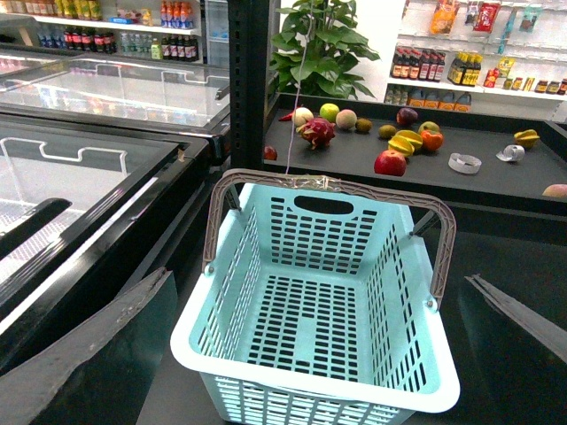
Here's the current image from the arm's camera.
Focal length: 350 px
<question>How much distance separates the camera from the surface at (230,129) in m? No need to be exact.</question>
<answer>0.90 m</answer>
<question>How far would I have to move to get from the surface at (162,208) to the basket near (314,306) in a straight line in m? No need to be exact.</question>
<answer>0.35 m</answer>
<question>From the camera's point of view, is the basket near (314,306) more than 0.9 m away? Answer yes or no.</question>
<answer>No</answer>
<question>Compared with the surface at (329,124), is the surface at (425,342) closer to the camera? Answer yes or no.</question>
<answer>Yes</answer>
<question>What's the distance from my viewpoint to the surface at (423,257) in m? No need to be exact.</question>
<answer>0.48 m</answer>
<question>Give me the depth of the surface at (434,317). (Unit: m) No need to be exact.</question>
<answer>0.40 m</answer>
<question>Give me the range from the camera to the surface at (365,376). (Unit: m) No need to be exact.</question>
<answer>0.55 m</answer>
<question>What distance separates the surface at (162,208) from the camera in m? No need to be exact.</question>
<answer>0.69 m</answer>
